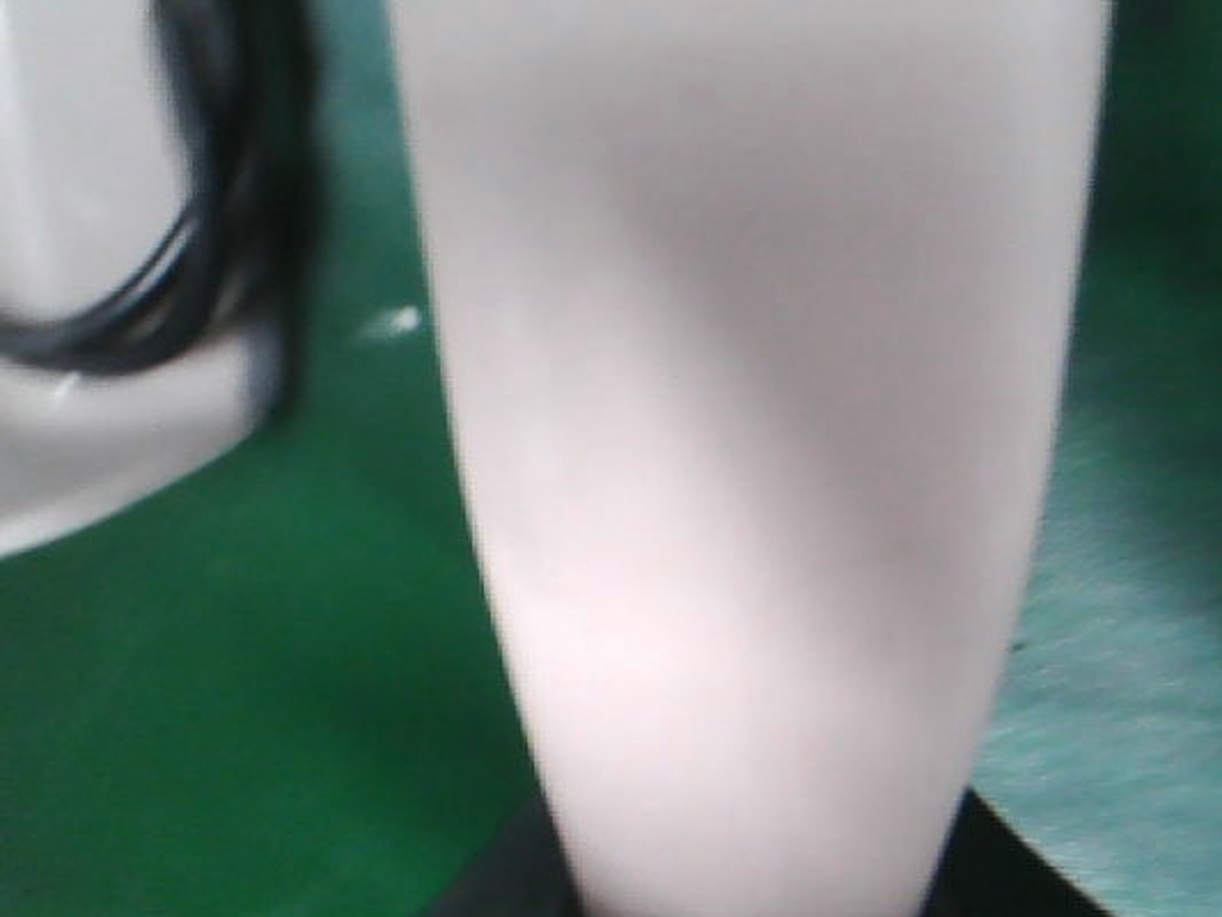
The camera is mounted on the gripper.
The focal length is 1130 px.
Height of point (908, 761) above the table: 6 cm
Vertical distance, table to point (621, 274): 6 cm
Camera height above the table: 12 cm
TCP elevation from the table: 3 cm
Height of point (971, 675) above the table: 6 cm
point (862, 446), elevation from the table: 6 cm
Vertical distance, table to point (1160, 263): 0 cm
